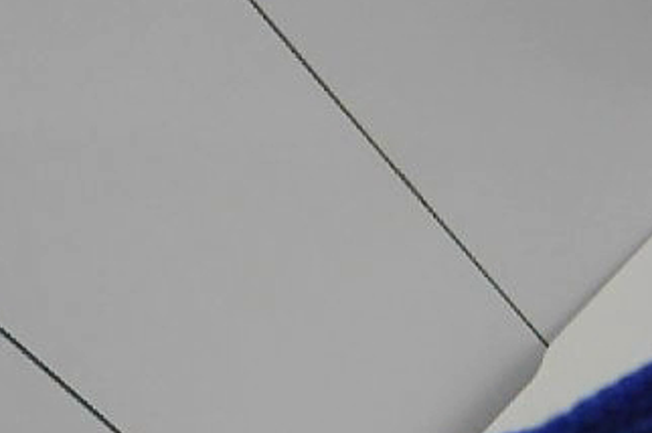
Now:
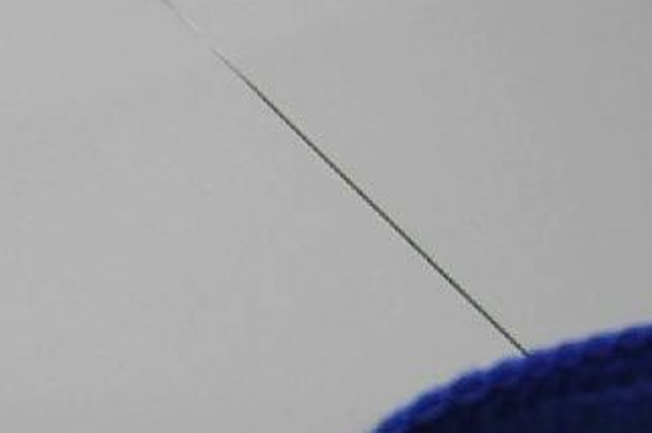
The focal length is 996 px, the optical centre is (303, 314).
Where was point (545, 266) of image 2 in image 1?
[355, 11]
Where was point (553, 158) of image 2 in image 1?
out of view
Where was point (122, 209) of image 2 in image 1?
out of view
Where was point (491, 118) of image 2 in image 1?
out of view
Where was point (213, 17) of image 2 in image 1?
out of view
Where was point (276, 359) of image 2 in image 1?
[109, 89]
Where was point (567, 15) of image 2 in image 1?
out of view
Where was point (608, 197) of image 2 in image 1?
out of view
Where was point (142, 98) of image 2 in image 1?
out of view
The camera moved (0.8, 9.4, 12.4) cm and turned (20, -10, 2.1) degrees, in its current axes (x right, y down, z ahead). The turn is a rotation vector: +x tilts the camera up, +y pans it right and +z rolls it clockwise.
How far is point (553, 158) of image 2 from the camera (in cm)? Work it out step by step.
In image 1: out of view, so can't triangulate
Estimated depth ≈ 92.2 cm
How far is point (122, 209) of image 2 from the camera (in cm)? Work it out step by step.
In image 1: out of view, so can't triangulate
Estimated depth ≈ 86.9 cm
